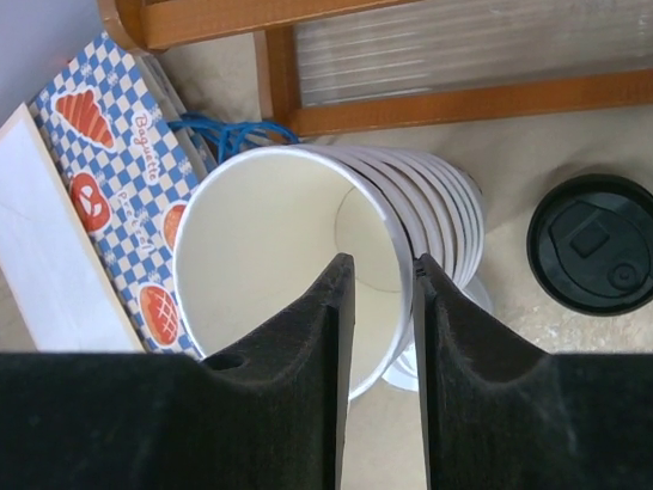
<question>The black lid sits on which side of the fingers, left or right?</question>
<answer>right</answer>
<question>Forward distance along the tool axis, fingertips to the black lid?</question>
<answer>99 mm</answer>
